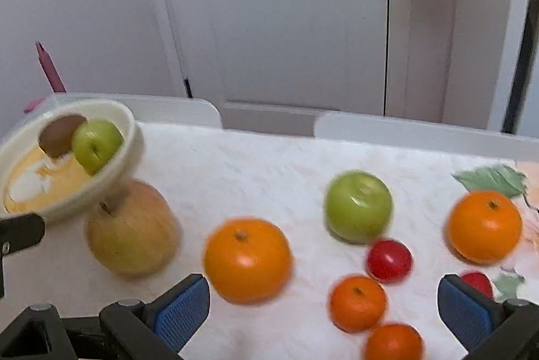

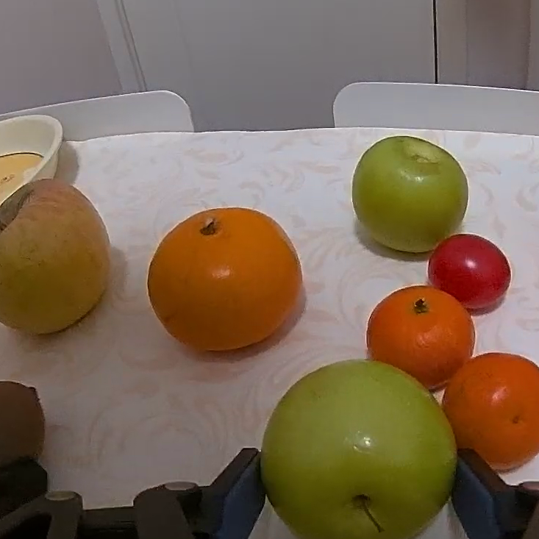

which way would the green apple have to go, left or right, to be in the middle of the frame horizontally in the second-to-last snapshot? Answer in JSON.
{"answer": "left"}

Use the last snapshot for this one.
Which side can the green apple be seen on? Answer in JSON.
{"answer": "right"}

